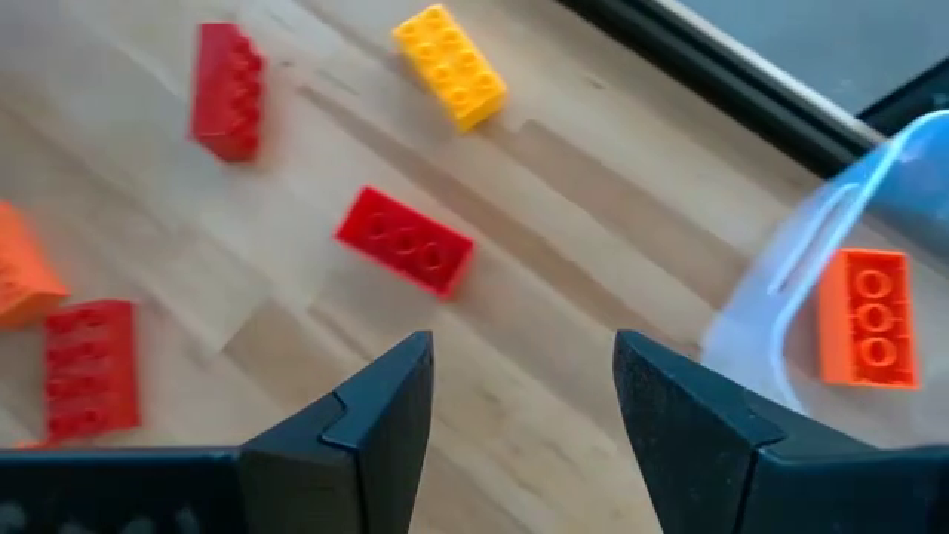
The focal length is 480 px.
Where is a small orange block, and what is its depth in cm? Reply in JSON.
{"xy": [865, 298], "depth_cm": 22.9}
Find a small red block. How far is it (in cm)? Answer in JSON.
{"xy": [91, 328], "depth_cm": 23.4}
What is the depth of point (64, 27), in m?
0.284
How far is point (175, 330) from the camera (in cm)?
25.2
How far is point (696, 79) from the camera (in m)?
0.271
